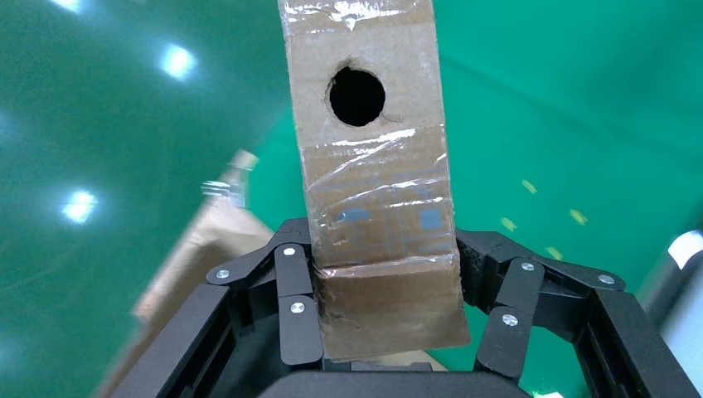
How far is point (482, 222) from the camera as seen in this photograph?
53.0 cm

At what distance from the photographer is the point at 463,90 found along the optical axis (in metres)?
0.551

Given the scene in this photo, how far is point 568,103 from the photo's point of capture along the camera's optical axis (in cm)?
53.4

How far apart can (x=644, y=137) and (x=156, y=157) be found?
0.740 m

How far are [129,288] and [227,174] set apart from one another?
232 mm

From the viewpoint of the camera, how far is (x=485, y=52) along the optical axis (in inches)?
21.82

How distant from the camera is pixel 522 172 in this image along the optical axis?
532 mm

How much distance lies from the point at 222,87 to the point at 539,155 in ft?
1.648

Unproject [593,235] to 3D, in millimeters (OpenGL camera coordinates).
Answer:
(347, -46, -516)

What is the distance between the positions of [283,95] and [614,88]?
0.500 m

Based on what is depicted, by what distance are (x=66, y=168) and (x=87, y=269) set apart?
0.554ft

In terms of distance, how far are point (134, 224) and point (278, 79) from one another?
32.2cm

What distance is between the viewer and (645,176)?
1.686 feet

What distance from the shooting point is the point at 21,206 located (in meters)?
0.581

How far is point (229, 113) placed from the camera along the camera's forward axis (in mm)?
575

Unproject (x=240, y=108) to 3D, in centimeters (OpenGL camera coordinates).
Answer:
(-17.8, 15.2, -57.5)

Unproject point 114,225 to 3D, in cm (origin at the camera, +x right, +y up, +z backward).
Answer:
(-37.6, -3.4, -56.7)

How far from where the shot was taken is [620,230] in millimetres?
513
